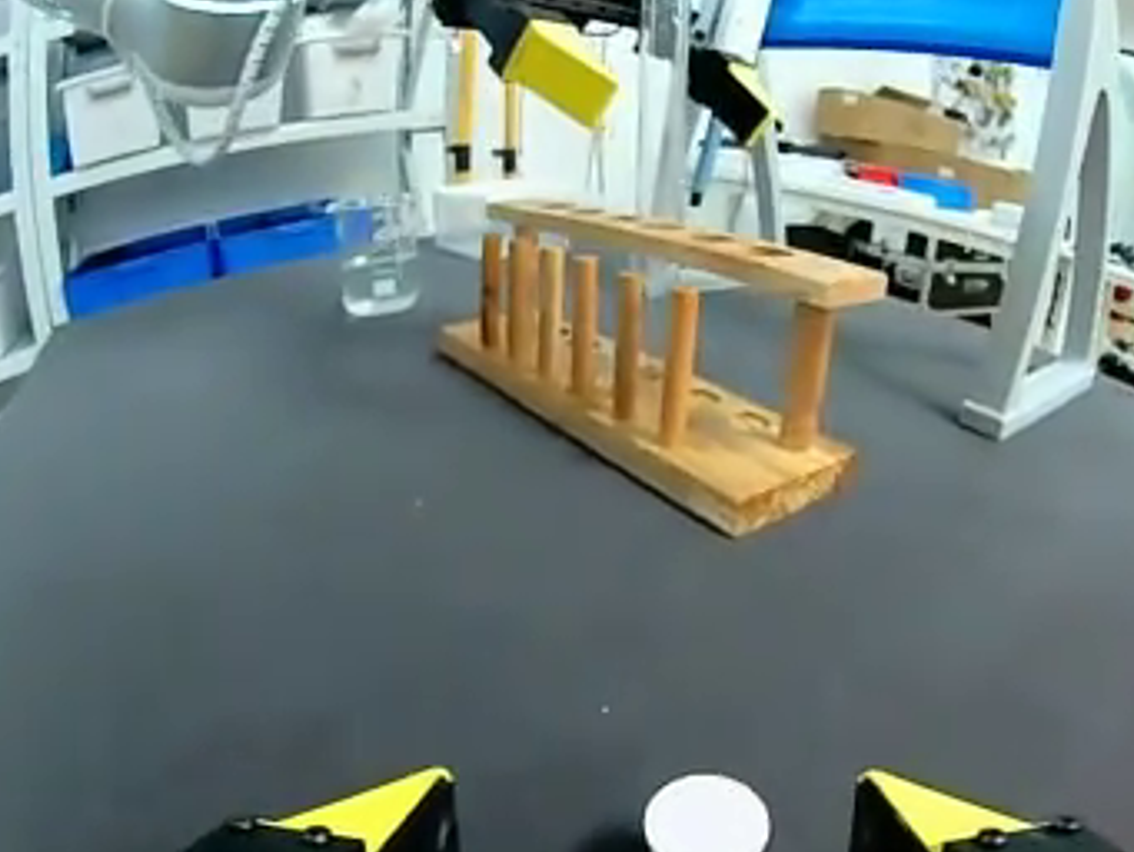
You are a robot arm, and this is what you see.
Q: Starting at the middle of the photo, does the path to the blue bar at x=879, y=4 head away from or towards the right border?
A: towards
Q: Starting from the middle of the photo, should the arm slide left or right to avoid the blue bar?
A: left
